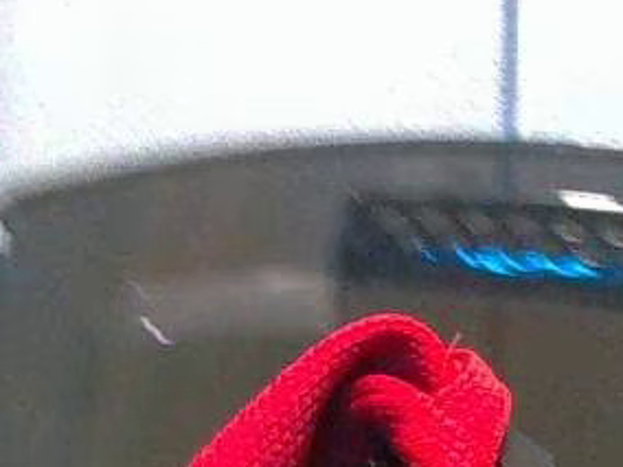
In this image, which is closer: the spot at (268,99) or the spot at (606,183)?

The spot at (606,183) is nearer the lens.

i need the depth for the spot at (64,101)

The camera is 52.5 centimetres from the spot at (64,101).

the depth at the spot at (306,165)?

32.4 centimetres from the camera.

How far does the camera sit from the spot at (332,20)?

Around 43.3 centimetres.

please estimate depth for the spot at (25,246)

It's about 36.1 centimetres away.

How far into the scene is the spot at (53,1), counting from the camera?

Close to 52.5 centimetres.

